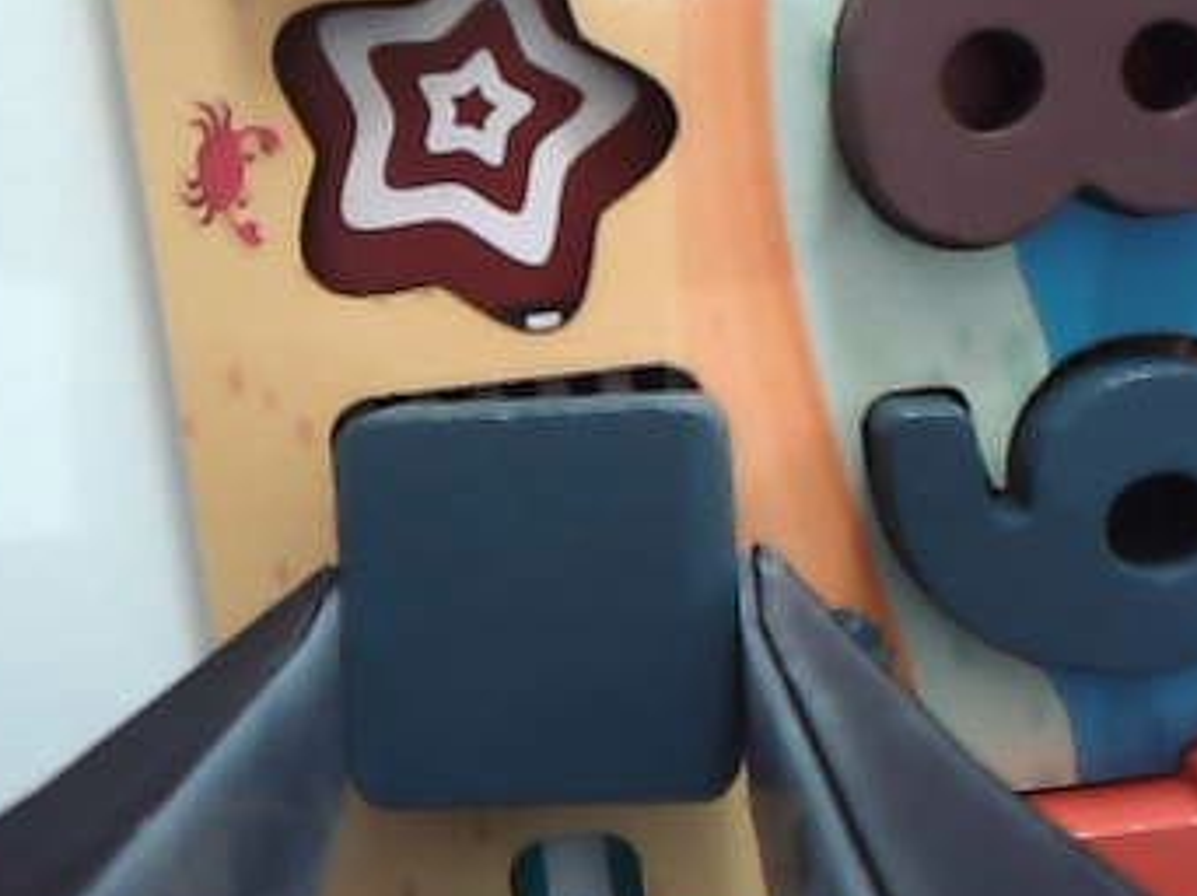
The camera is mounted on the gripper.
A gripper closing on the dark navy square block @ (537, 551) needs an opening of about 3.0 centimeters.
